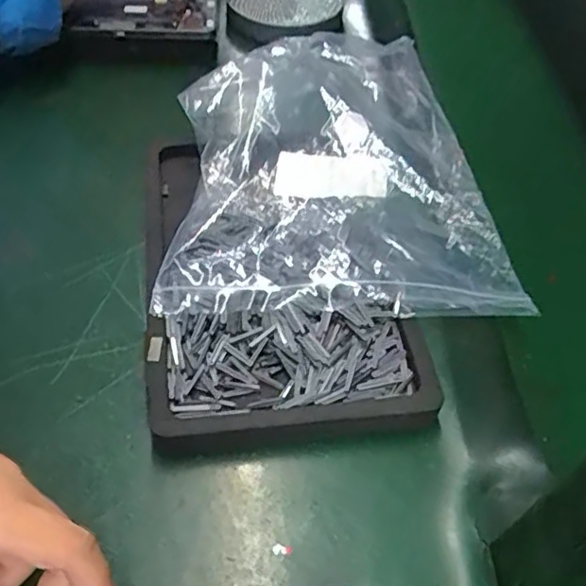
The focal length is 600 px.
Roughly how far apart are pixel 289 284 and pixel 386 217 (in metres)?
0.086

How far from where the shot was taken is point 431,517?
0.962 feet

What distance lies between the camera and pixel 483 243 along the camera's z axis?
40.1cm

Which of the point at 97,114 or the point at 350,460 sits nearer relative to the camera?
the point at 350,460

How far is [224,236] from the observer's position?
15.26 inches

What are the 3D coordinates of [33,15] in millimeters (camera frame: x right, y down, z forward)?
(-198, -209, 478)

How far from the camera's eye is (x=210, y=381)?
0.323m

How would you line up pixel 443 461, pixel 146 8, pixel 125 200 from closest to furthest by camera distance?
1. pixel 443 461
2. pixel 125 200
3. pixel 146 8

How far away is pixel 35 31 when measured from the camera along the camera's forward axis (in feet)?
1.593

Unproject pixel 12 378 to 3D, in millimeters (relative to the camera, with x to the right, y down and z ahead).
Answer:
(-158, 48, 334)

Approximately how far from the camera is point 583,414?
1.263 feet

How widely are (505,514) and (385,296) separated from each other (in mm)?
133

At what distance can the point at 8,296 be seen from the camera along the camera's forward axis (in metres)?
0.377

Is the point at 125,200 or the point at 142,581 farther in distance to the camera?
the point at 125,200

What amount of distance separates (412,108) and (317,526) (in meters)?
0.332

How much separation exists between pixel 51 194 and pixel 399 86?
281 millimetres

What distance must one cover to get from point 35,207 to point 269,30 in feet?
0.865

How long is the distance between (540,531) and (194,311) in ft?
0.685

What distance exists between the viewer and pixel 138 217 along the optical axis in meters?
0.419

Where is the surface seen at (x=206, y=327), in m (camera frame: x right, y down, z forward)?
(-0.049, 0.020, 0.342)

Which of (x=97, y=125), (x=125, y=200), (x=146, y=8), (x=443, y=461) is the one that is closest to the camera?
(x=443, y=461)

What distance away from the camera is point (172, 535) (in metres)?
0.282
